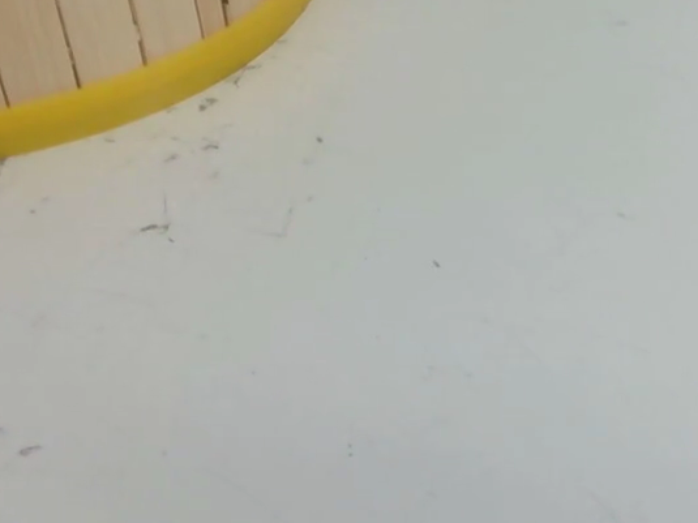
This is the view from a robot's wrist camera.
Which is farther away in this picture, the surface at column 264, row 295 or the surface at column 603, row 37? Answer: surface at column 603, row 37
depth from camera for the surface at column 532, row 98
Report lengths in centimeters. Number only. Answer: 34.7
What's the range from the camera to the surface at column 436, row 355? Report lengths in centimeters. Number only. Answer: 27.9
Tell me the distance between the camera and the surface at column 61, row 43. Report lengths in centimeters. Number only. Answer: 32.6
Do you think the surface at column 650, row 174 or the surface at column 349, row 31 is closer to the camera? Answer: surface at column 650, row 174
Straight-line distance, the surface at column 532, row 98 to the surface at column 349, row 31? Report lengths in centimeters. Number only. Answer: 6.7
